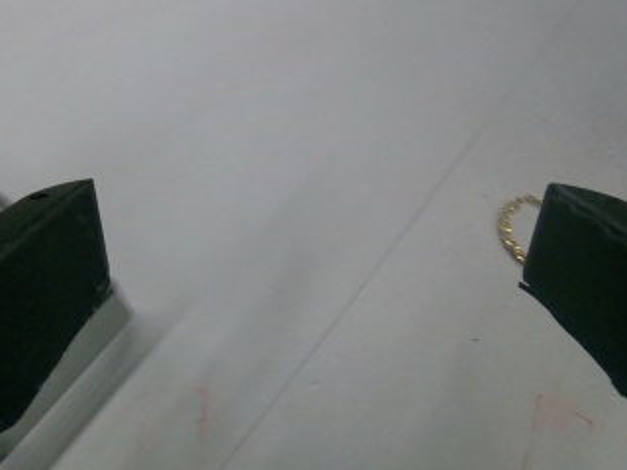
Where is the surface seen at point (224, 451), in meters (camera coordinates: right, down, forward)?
(-0.033, 0.081, 0.156)

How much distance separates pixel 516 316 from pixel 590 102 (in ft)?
0.53

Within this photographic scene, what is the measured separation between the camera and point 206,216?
0.20m

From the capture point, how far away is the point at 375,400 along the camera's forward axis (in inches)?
6.79

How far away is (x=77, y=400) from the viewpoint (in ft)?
0.51

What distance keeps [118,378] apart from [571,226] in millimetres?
159

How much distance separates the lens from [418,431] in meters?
0.17

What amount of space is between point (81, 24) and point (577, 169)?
30.1cm

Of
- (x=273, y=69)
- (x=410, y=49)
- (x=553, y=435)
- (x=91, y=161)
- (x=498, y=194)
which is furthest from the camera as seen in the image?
(x=410, y=49)

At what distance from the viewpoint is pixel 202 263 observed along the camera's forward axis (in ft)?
0.62

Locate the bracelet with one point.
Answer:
(512,226)

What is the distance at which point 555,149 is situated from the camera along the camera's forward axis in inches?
9.88

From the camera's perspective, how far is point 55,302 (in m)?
0.07

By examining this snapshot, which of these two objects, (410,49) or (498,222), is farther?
(410,49)

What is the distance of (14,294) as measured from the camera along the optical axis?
6.0 centimetres

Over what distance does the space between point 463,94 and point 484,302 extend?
13.1cm

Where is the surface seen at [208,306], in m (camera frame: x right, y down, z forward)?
(-0.045, 0.031, 0.180)

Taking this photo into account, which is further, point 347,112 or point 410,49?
point 410,49
